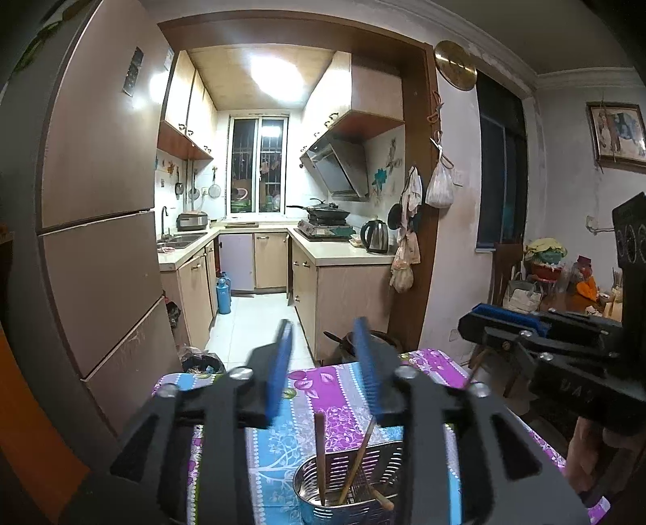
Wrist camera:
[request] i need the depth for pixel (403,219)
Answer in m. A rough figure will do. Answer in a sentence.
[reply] The z-distance from the camera to pixel (403,219) is 1.3 m.
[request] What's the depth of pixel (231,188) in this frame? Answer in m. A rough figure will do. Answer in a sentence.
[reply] In camera coordinates, pixel (231,188) has a depth of 3.0 m.
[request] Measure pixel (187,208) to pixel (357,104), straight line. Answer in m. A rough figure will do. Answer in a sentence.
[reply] The direct distance between pixel (187,208) and pixel (357,104) works out to 2.4 m.
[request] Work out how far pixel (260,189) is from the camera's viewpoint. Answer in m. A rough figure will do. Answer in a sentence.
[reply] Pixel (260,189) sits 3.1 m from the camera.
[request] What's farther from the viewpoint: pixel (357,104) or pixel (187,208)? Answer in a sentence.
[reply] From the camera's viewpoint, the farther of pixel (357,104) and pixel (187,208) is pixel (187,208).
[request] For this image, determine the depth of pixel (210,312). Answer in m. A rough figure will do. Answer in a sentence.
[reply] Pixel (210,312) lies at roughly 2.0 m from the camera.
